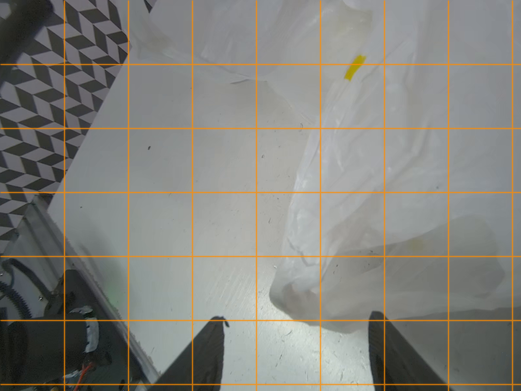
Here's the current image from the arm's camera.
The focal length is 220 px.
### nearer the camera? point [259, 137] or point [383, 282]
Point [383, 282], I think.

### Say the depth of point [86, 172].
Around 37.6 cm.

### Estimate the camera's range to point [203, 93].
Depth: 29.0 cm.

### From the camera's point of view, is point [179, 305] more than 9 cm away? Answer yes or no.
Yes

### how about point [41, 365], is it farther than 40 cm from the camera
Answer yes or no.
No

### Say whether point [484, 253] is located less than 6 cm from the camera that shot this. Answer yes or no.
No

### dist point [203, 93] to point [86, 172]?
Just about 23.8 cm.

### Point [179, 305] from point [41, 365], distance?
I'd say 12.5 cm.

